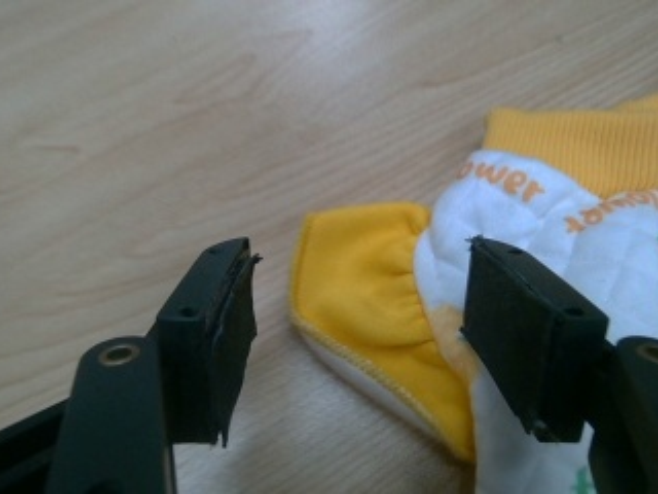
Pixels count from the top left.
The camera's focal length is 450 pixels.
i need the depth for the yellow sleeve @ (362,278)
Report lengths in inches. Number only.

4.8

i need the depth for the spot at (519,118)
Report lengths in inches. Number only.

4.7

i need the depth for the spot at (453,50)
Report lengths in inches. Number only.

6.7

i need the depth for the spot at (210,373)
Report lengths in inches. Number only.

2.8

i need the depth for the spot at (194,437)
Report lengths in inches. Number only.

2.9

